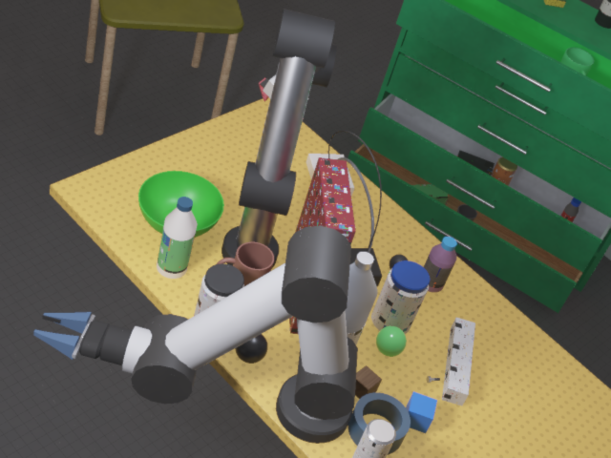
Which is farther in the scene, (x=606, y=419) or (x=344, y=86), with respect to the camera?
(x=344, y=86)

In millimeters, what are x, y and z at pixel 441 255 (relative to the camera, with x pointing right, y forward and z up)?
(284, 2245, -55)

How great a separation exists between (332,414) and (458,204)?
183.8 cm

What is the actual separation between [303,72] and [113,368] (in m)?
1.229

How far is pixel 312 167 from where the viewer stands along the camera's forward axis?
2464 mm

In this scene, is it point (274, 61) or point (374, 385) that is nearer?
point (374, 385)

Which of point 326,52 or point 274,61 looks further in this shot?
point 274,61

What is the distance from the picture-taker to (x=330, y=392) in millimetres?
1876

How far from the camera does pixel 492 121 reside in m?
3.350

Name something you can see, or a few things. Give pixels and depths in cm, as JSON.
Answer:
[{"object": "block", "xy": [421, 411], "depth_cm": 201.5}, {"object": "bottle", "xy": [440, 263], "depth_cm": 224.9}]

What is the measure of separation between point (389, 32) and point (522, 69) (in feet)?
4.518

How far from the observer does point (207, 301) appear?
202.5cm

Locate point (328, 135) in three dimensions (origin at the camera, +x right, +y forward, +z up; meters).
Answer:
(0.083, 3.801, 0.328)

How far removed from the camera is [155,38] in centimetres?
396.9

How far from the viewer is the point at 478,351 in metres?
2.220

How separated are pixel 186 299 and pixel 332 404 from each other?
0.410 meters

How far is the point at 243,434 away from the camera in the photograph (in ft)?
9.337

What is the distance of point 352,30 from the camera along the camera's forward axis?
4304mm
